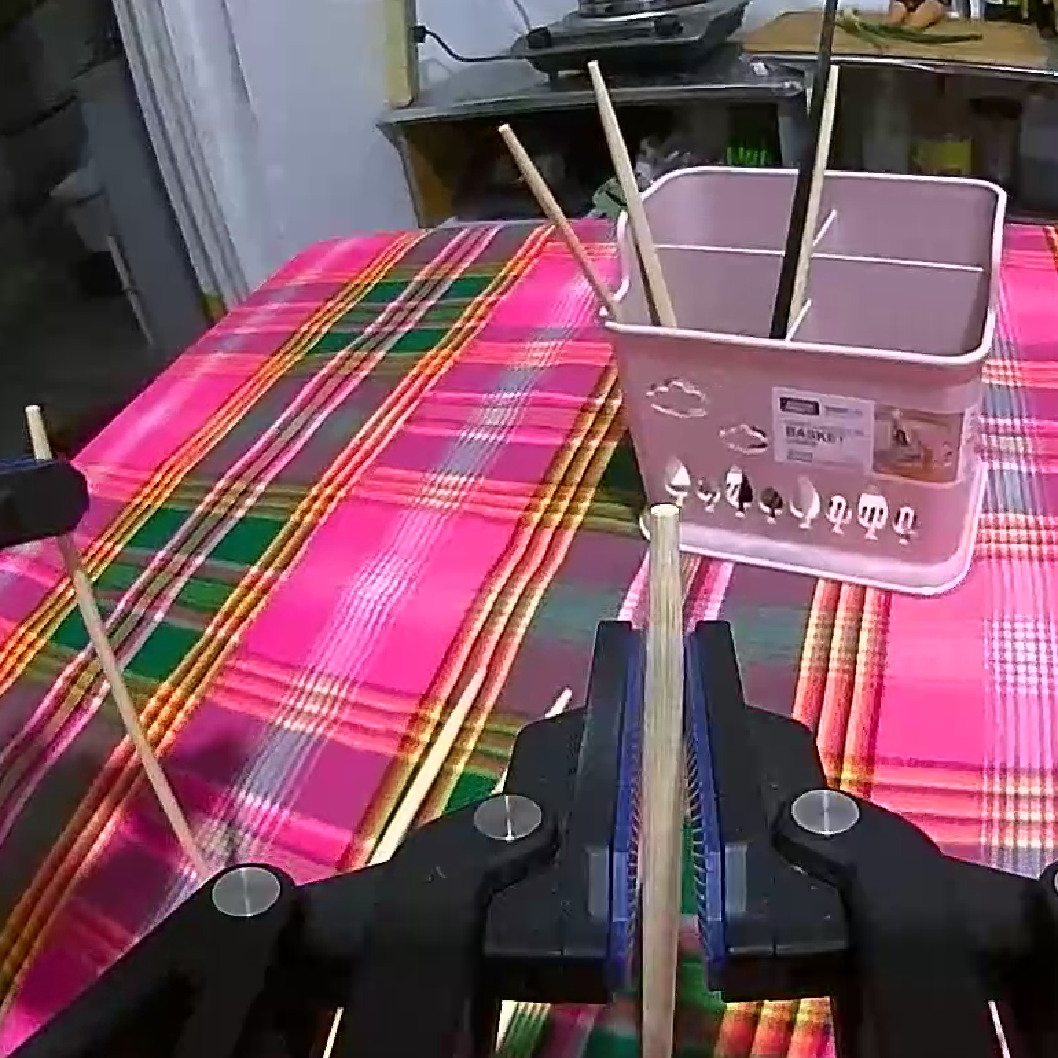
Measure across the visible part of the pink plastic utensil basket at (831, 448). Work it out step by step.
Actual size ≈ 13.7 cm
Opposite edges: (617, 361), (982, 388)
Apparent size = √((982 - 617)² + (388 - 361)²) = 366 px
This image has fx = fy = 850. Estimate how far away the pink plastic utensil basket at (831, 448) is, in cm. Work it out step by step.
Distance = focal length × actual size / apparent size = 850 × 13.7 / 366 = 31.8 cm
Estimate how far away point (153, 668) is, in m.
0.34
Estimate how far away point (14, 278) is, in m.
2.52
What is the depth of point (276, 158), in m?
1.19
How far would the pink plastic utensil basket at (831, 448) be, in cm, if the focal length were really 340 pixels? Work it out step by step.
Distance = focal length × actual size / apparent size = 340 × 13.7 / 366 = 12.7 cm
